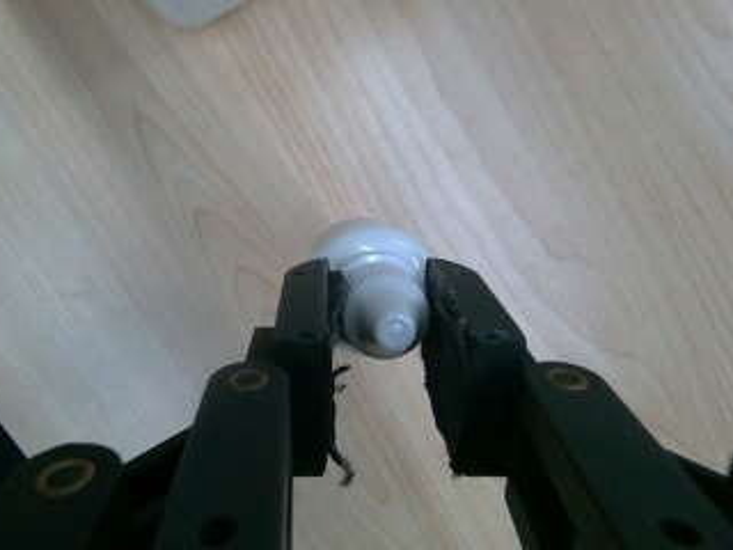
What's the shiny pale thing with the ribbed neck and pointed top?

It looks like a small white squeeze or dropper bottle with a cap.

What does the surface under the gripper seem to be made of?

Light wood or wood laminate

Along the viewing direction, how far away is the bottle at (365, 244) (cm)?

12.7 cm

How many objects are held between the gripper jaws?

Just one

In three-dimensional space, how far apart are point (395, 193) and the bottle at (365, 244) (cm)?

8.7 cm

